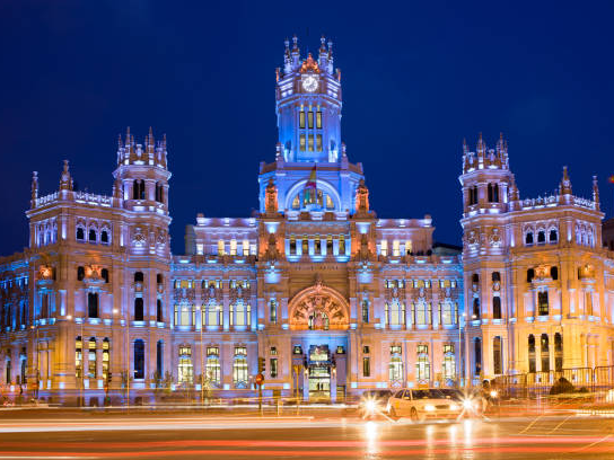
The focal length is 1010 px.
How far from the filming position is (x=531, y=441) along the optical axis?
38640mm

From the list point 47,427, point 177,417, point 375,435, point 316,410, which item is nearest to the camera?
point 375,435

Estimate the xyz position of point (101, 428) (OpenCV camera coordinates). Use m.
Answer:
(-10.45, 10.11, 51.34)

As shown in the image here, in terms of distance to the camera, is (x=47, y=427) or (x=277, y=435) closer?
(x=277, y=435)

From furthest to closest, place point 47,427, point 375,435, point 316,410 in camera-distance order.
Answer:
point 316,410 → point 47,427 → point 375,435

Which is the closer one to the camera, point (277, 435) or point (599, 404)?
point (277, 435)

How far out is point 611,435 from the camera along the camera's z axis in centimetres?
4021

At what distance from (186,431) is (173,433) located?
227 cm

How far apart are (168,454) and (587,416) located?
28822 mm

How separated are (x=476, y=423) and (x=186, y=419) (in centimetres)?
1697

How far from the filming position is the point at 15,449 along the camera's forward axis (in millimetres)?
37467

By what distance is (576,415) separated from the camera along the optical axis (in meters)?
58.0

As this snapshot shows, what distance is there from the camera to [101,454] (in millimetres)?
34821

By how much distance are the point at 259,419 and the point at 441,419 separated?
1095 cm

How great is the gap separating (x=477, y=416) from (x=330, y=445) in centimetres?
2386

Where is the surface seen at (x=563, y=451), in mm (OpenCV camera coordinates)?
(8678, 7497, 34108)

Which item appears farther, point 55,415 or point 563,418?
point 55,415

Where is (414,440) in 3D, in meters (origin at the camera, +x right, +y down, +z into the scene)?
(4.44, 8.67, 41.60)

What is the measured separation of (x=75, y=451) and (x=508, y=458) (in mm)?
15310

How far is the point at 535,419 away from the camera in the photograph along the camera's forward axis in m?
54.2

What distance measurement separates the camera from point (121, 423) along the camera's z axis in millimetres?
56465

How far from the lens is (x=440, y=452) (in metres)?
35.2

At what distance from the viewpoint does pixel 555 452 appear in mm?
33797
